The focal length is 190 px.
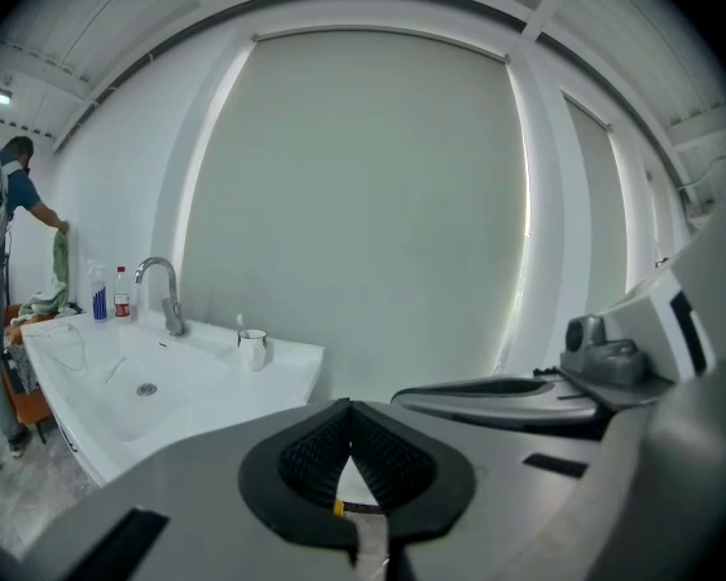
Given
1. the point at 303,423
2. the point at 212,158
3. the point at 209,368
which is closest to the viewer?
the point at 303,423

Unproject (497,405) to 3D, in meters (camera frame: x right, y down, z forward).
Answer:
(0.061, 0.050, 0.070)

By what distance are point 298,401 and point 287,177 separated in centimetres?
78.3

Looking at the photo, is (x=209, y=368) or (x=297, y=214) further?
(x=297, y=214)

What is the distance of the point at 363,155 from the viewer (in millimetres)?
706

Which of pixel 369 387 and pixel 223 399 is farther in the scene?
pixel 369 387

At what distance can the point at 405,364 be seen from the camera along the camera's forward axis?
0.742 m

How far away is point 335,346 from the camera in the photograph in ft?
2.384

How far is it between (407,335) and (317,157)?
0.796 metres

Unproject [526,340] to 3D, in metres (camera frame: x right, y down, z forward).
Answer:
(0.718, 0.207, 0.709)

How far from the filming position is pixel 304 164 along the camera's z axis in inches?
27.41

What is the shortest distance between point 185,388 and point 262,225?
61.8 cm

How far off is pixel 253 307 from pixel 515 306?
1.131m

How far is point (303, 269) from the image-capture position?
0.710 metres

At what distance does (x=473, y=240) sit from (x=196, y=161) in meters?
1.290

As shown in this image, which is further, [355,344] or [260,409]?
[355,344]

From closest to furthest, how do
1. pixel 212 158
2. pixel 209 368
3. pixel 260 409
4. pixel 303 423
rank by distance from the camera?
pixel 303 423 → pixel 260 409 → pixel 209 368 → pixel 212 158

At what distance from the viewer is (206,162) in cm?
67.2

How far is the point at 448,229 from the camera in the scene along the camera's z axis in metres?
0.732

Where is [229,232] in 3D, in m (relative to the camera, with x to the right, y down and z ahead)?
(-0.543, -0.250, 0.690)

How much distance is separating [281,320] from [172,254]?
601 mm

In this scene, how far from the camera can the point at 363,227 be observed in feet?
2.349

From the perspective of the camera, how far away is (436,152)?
71.9cm
